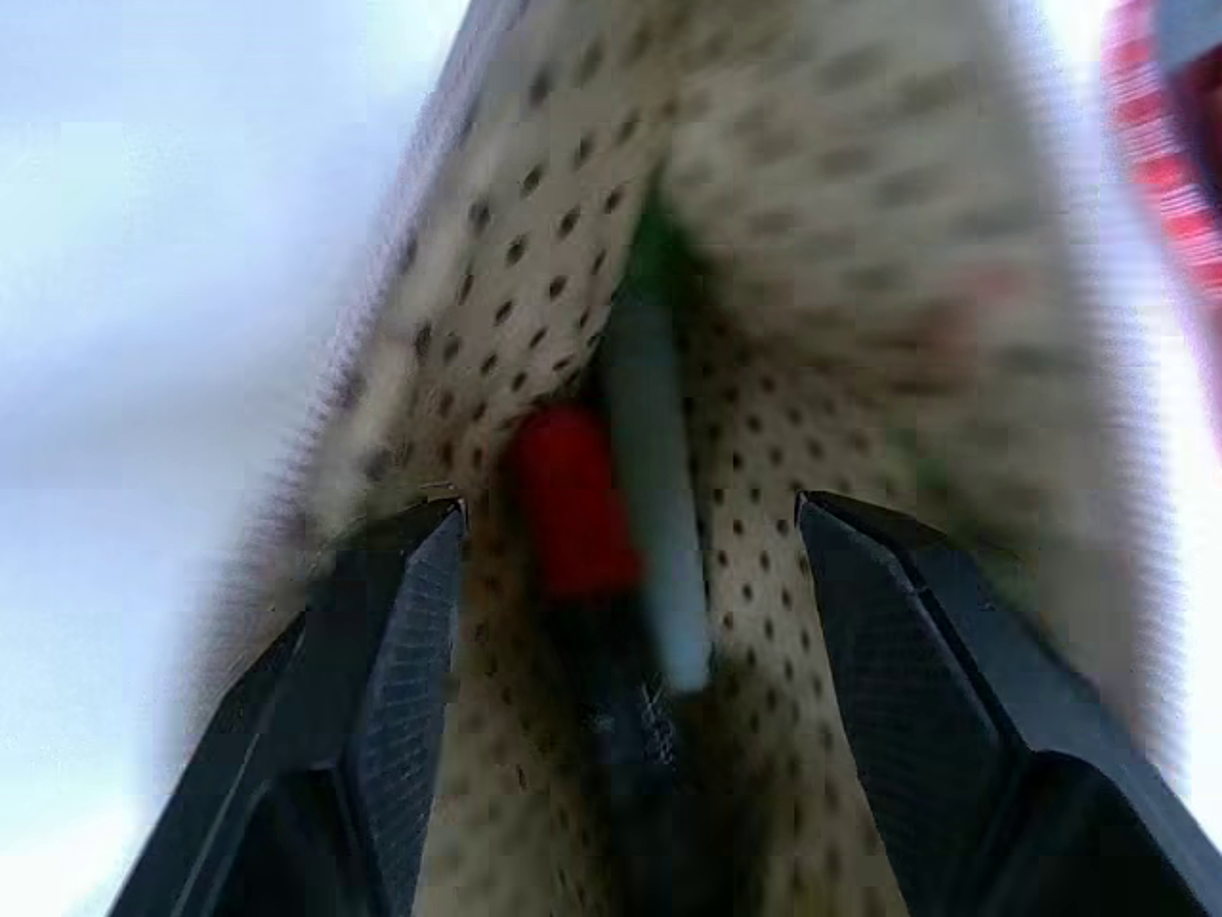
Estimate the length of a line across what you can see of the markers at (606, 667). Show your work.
Actual span: about 1.8 cm
Opposite edges: (568, 677), (653, 655)
Apparent span = sqrt((653 - 568)^2 + (677 - 655)^2) = 88 px
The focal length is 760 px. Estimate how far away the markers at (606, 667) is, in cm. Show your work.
Distance = focal length * actual span / apparent span = 760 * 1.8 / 88 = 15.5 cm
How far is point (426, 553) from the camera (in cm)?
7.9
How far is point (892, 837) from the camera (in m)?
0.08
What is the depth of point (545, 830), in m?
0.14
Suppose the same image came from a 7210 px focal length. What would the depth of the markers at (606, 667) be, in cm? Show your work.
Distance = focal length * actual span / apparent span = 7210 * 1.8 / 88 = 147.5 cm
